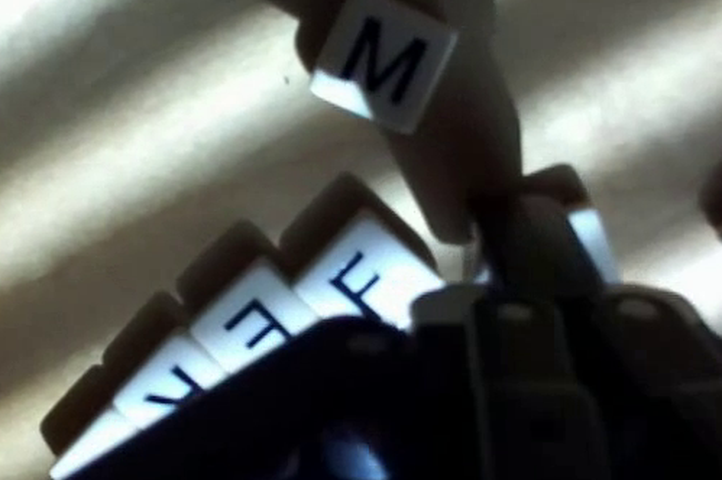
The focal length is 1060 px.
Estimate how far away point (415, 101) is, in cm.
16.6
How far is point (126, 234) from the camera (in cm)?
18.0
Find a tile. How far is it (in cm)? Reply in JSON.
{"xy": [384, 60], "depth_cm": 16.5}
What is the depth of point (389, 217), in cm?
17.3
